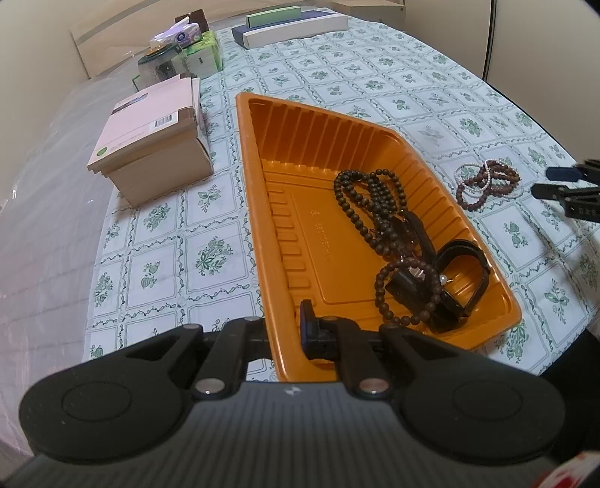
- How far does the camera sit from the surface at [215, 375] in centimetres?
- 6.5 cm
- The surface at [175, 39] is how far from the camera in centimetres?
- 58.8 cm
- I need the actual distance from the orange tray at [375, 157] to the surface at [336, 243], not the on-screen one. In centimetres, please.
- 14.2 cm
